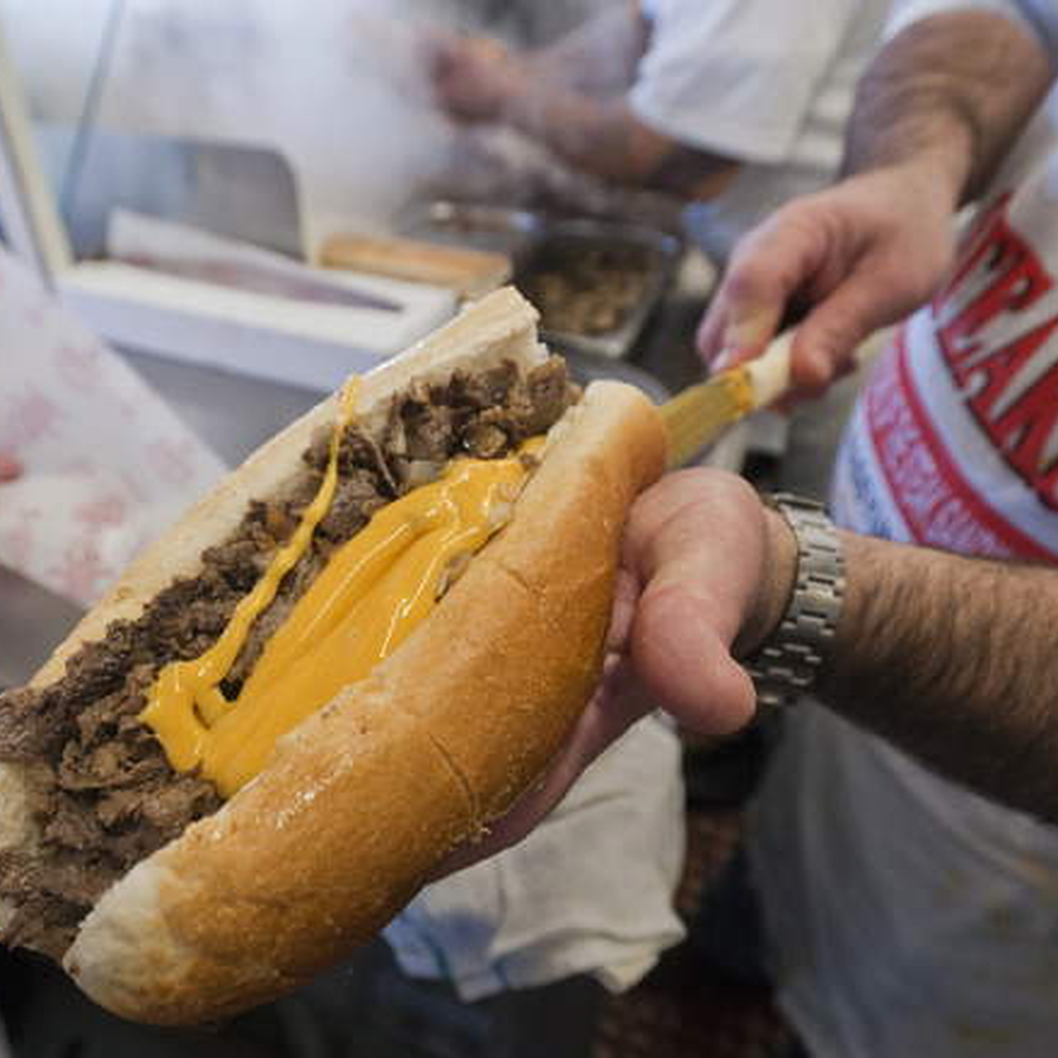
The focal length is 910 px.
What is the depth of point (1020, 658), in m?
0.284
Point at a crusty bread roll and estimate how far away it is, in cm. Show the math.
Position in the image: (373, 733)
Edge pixels: (105, 1001), (641, 399)
Size in pixels = √((641 - 105)² + (1001 - 399)²) = 806 px
Actual size ≈ 21.7 cm
Distance from the camera = focal length × actual size / size in pixels = 910 × 21.7 / 806 = 24.5 cm
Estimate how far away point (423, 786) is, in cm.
24.0
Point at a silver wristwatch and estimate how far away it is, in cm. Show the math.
Position in the image: (805, 607)
Edge pixels: (783, 706), (820, 503)
Size in pixels = √((820 - 783)² + (706 - 503)²) = 206 px
Actual size ≈ 6.7 cm
Distance from the camera = focal length × actual size / size in pixels = 910 × 6.7 / 206 = 29.6 cm
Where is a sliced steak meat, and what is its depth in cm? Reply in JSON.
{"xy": [182, 624], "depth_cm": 27.1}
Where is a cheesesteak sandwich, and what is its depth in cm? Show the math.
Position in the image: (312, 682)
Edge pixels: (51, 950), (602, 385)
Size in pixels = √((602 - 51)² + (950 - 385)²) = 789 px
Actual size ≈ 22.3 cm
Distance from the camera = focal length × actual size / size in pixels = 910 × 22.3 / 789 = 25.7 cm
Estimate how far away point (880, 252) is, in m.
0.401
